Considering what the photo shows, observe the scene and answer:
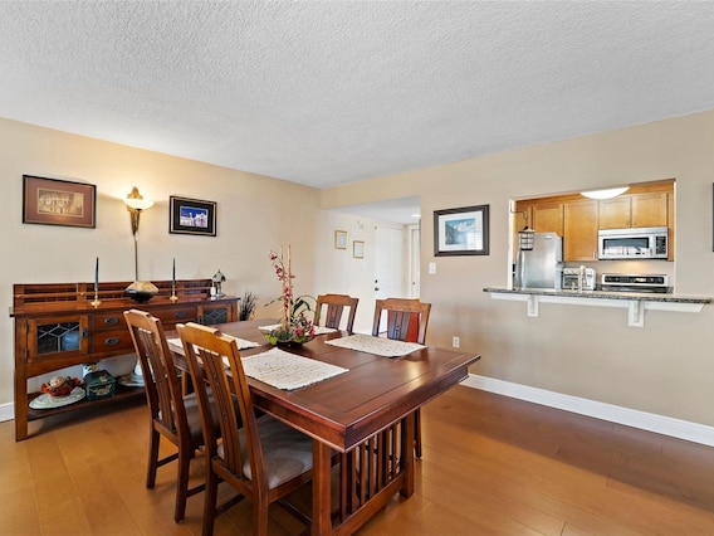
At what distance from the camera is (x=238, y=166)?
3911mm

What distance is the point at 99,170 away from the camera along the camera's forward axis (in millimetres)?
3088

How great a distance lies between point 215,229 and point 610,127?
3800 mm

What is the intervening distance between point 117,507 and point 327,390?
1371 millimetres

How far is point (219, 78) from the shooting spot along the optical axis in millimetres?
2043

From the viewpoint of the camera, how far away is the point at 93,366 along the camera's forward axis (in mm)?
3010

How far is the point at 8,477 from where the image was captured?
6.50 feet

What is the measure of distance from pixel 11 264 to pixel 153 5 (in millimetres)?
2436

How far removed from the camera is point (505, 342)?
10.8 ft

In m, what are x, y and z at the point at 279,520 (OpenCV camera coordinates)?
(-0.37, 1.22, 1.67)

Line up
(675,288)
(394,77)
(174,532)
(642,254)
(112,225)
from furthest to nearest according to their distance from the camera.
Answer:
(642,254) > (112,225) > (675,288) > (394,77) > (174,532)

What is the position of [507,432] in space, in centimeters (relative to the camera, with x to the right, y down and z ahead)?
(112, 122, 254)

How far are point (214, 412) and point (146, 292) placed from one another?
1.63 meters

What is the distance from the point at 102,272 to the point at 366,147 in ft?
8.66

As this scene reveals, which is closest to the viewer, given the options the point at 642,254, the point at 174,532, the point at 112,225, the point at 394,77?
the point at 174,532

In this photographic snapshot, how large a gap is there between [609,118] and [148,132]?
3623mm

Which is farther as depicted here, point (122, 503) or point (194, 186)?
point (194, 186)

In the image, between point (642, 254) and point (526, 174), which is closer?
point (526, 174)

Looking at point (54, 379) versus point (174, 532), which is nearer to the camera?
point (174, 532)

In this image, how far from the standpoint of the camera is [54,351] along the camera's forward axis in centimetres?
254

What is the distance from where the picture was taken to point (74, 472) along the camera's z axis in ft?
6.68

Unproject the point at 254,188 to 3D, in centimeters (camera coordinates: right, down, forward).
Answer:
(-124, -97, 421)

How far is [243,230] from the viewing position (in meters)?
4.09
